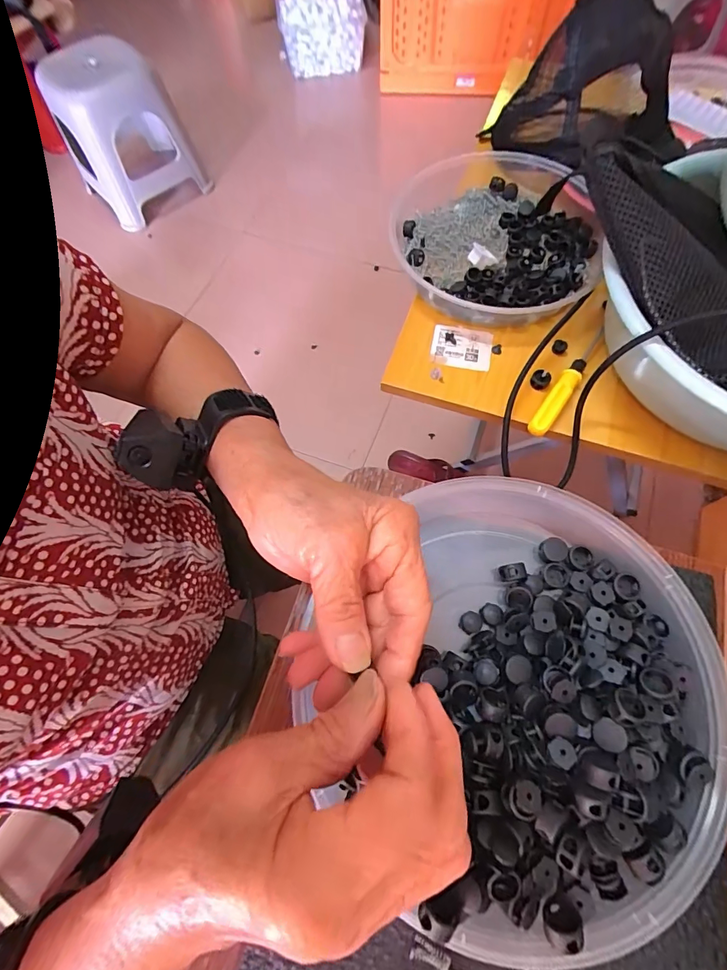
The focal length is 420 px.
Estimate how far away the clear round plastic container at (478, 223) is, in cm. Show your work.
Edges: (389, 239), (600, 239)
Actual span ≈ 23.1 cm
Span in the image = 600 - 389 = 211 px
Distance from the camera = focal length * actual span / span in the image = 420 * 23.1 / 211 = 46.0 cm
